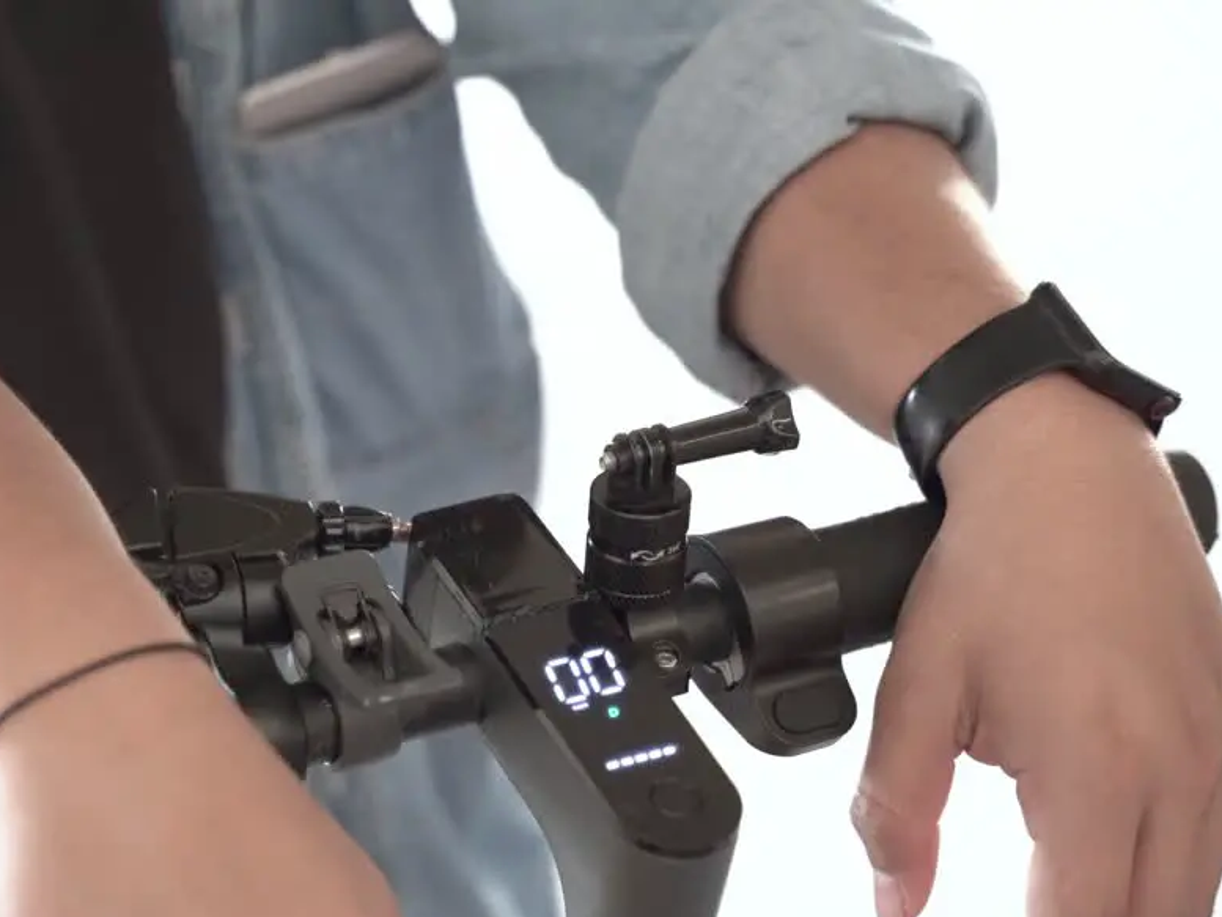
which one closer to camera, the surface at <343, 419> or the black cord bracelet?
Answer: The black cord bracelet.
Check: the black wristwatch nearer than 40 centimeters to camera? Yes or no?
Answer: No.
How much farther than the surface at <345, 730> is the surface at <870, 337> from the camera?
Answer: 13.2 centimeters.
From the camera, how far is the surface at <120, 266>?
Answer: 99.1 centimeters.
Please determine how far apart the black cord bracelet seen at <73, 680> and the black wristwatch seen at <1010, 370> are.
Answer: 29.2 centimeters.
How far do you reckon the surface at <345, 730> is from the surface at <120, 266>?
Answer: 31.4 centimeters.
